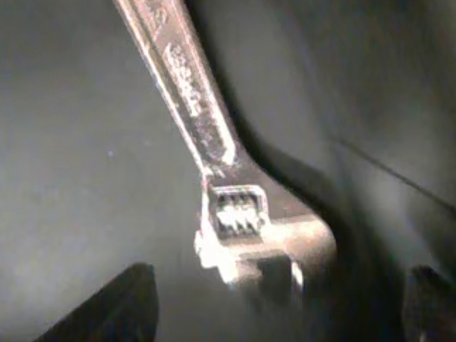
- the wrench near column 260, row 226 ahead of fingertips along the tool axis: 48 millimeters
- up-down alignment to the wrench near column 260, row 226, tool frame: down by 21 millimeters
